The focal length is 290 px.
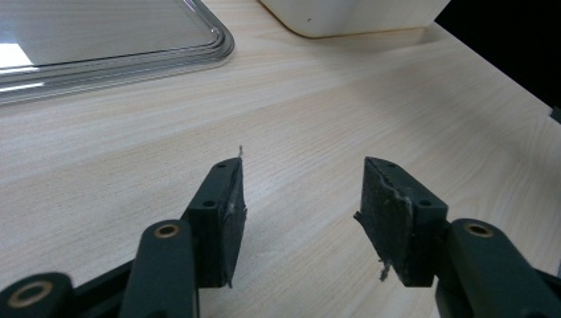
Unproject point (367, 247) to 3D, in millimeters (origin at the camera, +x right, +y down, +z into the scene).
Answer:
(44, 45, 146)

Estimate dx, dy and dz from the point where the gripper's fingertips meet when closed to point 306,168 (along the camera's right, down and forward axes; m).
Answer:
(0.005, -0.002, 0.051)

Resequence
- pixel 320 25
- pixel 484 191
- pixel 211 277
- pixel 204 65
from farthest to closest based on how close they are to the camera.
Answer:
pixel 320 25 > pixel 484 191 > pixel 204 65 > pixel 211 277

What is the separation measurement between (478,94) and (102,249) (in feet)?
1.26

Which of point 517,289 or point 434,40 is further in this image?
point 434,40

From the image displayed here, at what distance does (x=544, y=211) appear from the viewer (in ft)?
0.74

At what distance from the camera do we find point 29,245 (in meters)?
0.10

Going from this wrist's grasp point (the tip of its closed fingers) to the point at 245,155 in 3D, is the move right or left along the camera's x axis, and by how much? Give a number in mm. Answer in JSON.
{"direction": "left", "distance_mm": 28}

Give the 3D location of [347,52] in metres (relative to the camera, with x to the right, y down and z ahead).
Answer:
(0.064, -0.103, 0.276)

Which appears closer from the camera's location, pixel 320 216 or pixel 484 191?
pixel 320 216

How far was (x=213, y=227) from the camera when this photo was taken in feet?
0.23

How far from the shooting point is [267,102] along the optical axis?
18.8cm

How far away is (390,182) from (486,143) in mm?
240

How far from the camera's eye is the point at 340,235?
0.476 feet

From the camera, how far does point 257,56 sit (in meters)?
0.22

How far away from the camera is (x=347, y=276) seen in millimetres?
133

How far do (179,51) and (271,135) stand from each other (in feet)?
0.27

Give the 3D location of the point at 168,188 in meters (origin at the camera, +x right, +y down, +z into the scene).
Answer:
(-0.050, 0.013, 0.127)

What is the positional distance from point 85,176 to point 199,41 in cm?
12.2

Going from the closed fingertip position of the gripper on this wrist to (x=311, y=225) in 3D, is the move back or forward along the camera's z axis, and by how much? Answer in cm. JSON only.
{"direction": "forward", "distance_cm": 2.9}

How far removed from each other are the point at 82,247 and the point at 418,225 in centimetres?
11.0

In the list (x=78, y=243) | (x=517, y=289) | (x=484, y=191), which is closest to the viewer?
(x=517, y=289)

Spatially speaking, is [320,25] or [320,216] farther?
[320,25]

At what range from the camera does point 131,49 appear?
0.563ft

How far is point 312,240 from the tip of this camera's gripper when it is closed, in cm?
4.0

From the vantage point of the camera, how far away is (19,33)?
149mm

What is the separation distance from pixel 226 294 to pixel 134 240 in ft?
0.14
